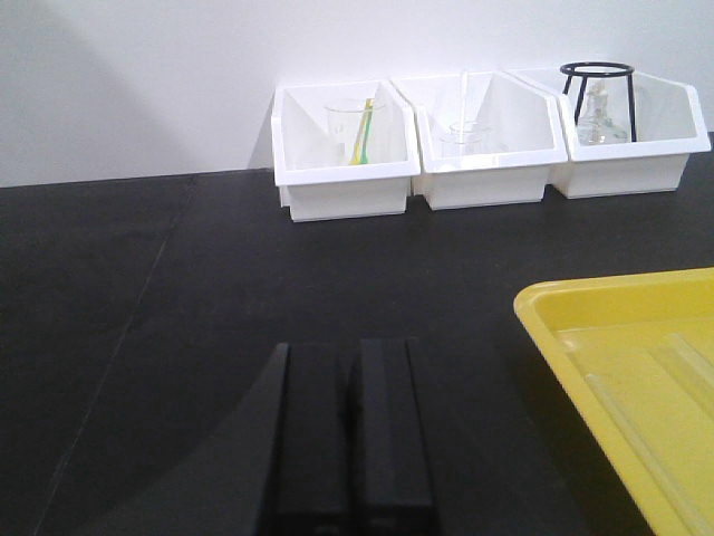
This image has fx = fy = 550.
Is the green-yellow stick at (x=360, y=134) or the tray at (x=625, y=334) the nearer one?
the tray
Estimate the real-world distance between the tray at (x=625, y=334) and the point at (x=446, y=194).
265 millimetres
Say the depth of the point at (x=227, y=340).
438 millimetres
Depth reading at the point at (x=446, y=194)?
627 millimetres
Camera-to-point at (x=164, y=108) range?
769 millimetres
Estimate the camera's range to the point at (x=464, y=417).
348 millimetres
